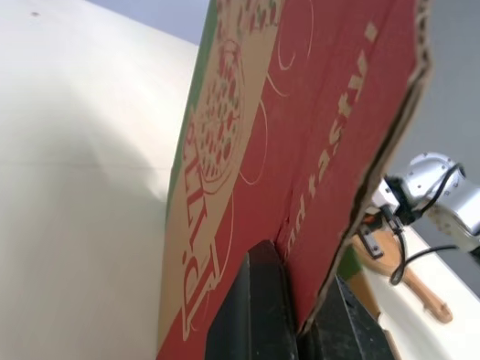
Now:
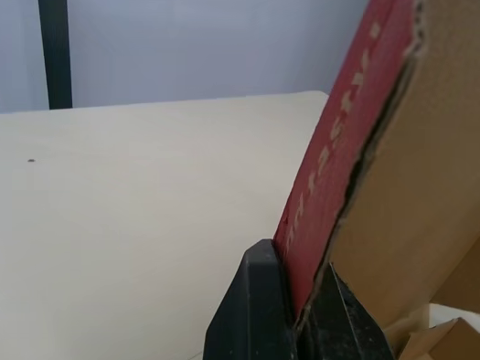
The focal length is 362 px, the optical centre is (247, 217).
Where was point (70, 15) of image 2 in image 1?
out of view
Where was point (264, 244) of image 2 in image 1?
on the gripper
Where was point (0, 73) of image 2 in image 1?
out of view
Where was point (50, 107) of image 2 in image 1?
out of view
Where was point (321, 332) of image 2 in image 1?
on the gripper
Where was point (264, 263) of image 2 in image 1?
on the gripper
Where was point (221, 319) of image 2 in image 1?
on the gripper
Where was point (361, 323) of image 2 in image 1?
on the gripper
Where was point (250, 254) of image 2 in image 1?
on the gripper
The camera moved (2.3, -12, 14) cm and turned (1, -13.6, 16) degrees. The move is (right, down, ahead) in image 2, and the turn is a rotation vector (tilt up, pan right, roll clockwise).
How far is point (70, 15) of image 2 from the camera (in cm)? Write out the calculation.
Same point in image 1: out of view, so can't triangulate
Depth ≈ 58.3 cm
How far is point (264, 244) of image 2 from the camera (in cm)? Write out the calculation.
Same point in image 1: it moves with the camera, so can't triangulate
Depth ≈ 8.6 cm
